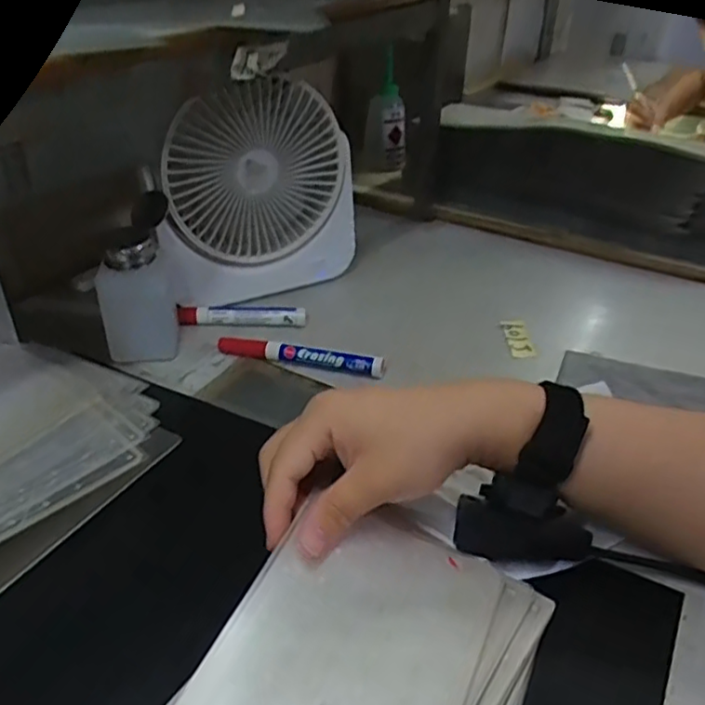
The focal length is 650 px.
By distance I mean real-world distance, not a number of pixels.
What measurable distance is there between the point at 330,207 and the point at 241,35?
217 millimetres

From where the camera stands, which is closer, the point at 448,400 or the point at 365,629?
the point at 365,629

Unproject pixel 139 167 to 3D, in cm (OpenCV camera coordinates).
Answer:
(-17.8, -15.5, 54.2)

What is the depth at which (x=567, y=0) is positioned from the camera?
135.0 cm

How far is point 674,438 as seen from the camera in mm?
358

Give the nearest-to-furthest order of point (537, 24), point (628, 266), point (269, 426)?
point (269, 426)
point (628, 266)
point (537, 24)

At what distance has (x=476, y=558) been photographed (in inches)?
14.00

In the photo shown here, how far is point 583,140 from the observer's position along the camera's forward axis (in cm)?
75.0

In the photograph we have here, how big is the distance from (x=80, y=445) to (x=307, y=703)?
0.203 metres

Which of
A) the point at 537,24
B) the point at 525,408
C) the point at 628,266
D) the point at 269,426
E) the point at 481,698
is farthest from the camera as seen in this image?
the point at 537,24

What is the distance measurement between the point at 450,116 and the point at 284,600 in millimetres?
852

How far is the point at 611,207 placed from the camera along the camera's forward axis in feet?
2.366

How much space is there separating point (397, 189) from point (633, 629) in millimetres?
637

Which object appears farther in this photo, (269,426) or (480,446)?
(269,426)

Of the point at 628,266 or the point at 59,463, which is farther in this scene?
the point at 628,266

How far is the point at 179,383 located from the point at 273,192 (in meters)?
0.193

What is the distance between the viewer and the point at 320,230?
0.628 metres

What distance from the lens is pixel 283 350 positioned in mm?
535

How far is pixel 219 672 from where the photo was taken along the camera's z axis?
0.296 metres

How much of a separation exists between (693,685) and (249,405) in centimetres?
33.1

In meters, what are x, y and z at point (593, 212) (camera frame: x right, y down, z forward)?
(0.276, -0.160, 0.738)

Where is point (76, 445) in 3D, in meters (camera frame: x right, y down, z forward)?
(-0.167, 0.056, 0.391)

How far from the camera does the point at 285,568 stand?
1.109 ft
